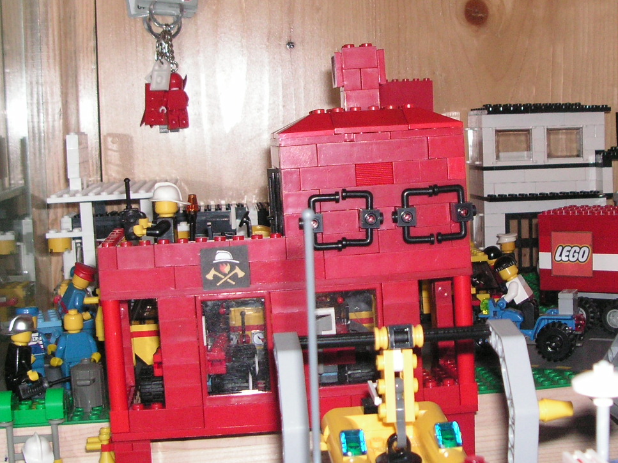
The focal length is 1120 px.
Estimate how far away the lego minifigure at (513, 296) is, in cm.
63.2
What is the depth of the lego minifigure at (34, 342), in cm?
59.2
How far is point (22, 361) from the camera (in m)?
0.549
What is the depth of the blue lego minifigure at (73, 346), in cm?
58.3
